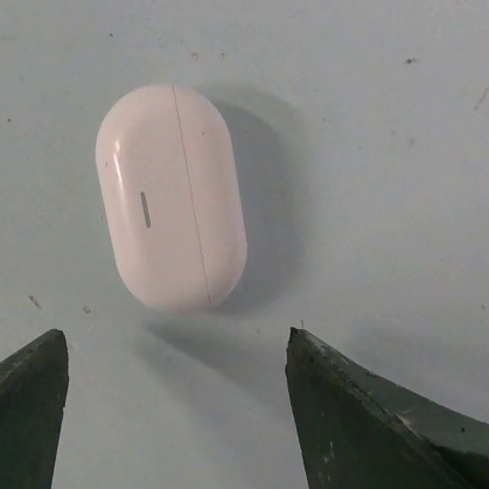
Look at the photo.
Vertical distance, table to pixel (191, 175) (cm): 2
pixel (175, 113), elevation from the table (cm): 2
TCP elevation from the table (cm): 2
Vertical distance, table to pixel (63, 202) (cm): 0
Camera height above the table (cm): 16
